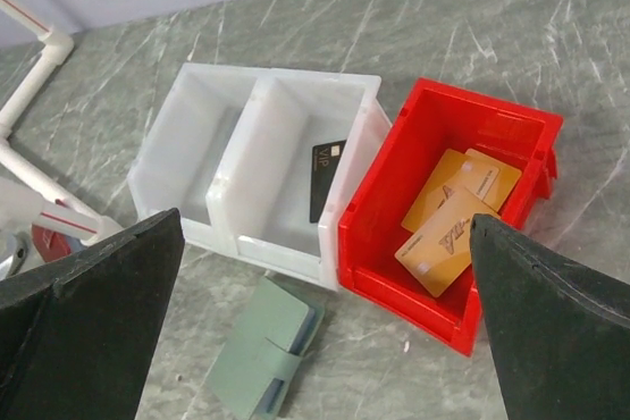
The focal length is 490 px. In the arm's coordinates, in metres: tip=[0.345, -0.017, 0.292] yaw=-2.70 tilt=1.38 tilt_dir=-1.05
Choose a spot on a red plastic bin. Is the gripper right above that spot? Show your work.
Red plastic bin: at (452, 117)
Where the gripper would land: (481, 346)
Error right in the image ≈ 0.006 m (as if seen from straight overhead; perspective puts the point's pixel left of the landing spot)
Error up in the image ≈ 0.180 m
Image right, in the arm's axes = (cos(yaw), sin(yaw)) = (cos(-2.70), sin(-2.70)) = (-0.904, -0.427)
Image up, in the arm's axes = (-sin(yaw), cos(yaw)) = (0.427, -0.904)
Move = error right × image right + error up × image up = 0.006 × (-0.904, -0.427) + 0.180 × (0.427, -0.904) = (0.071, -0.165) m
Target = tip + move = (0.345, -0.017) + (0.071, -0.165) = (0.416, -0.182) m
Length of the move = √(0.071² + (-0.165)²) = 0.180 m
Lined up (within 0.02 m)? 0.180 ≥ 0.02, so no
